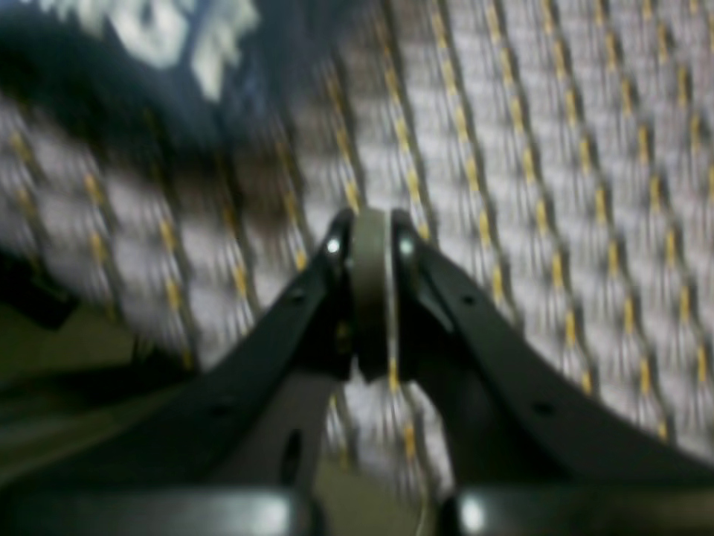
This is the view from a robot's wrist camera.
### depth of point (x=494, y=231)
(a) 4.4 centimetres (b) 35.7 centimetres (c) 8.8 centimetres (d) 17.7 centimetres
(d)

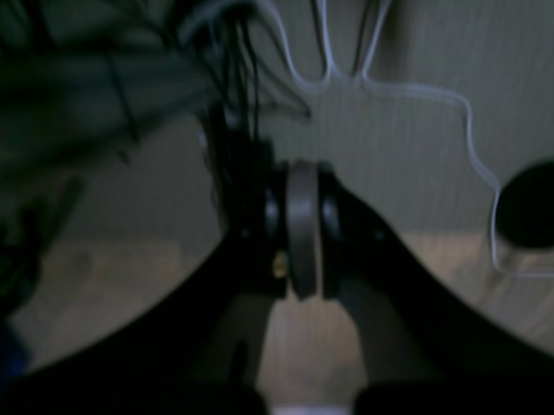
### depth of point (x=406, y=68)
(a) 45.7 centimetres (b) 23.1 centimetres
(b)

